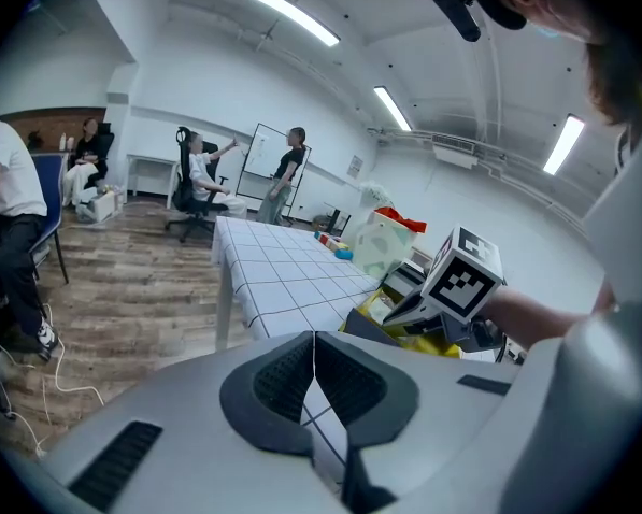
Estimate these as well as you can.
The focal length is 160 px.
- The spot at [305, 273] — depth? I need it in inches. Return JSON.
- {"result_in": 14.3}
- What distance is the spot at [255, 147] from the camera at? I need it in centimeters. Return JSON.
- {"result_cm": 245.6}
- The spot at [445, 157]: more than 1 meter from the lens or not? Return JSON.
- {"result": true}
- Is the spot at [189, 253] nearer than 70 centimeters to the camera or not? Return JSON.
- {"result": false}
